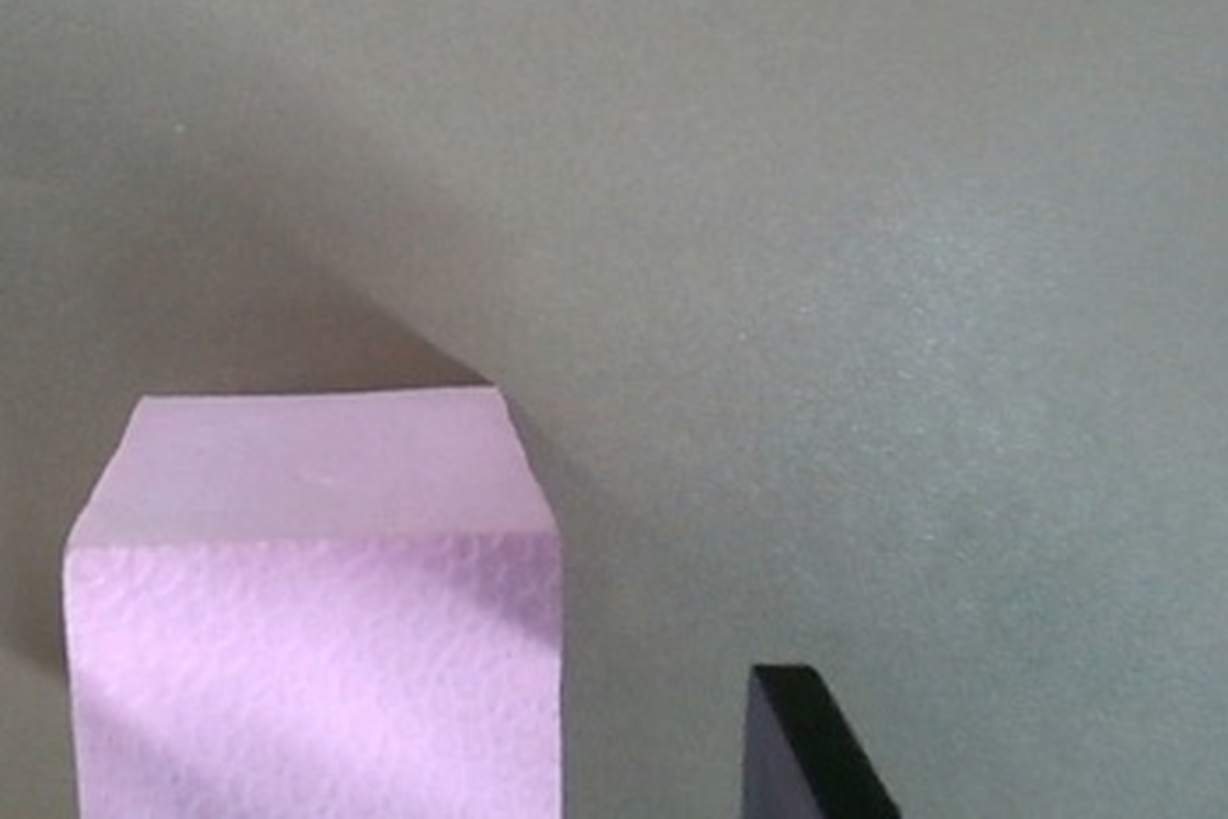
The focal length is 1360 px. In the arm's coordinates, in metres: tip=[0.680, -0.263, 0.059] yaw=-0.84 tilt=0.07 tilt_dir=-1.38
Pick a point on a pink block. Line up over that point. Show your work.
Pink block: at (323, 747)
Going straight down, the gripper lands at: (349, 730)
Gap right in the picture ≈ -0.002 m
Gap up in the picture ≈ 0.001 m
Picture right, in the arm's axes = (cos(yaw), sin(yaw)) = (cos(-0.84), sin(-0.84)) = (0.667, -0.745)
Picture up, in the arm's axes = (-sin(yaw), cos(yaw)) = (0.745, 0.667)
Move = gap right * picture right + gap up * picture up = -0.002 * (0.667, -0.745) + 0.001 * (0.745, 0.667) = (-0.001, 0.002) m
Goal = tip + move = (0.680, -0.263) + (-0.001, 0.002) = (0.679, -0.261) m
Distance to move = sqrt((-0.001)^2 + 0.002^2) = 0.002 m
Lined up to begin with (within 0.02 m)? 0.002 < 0.02, so yes
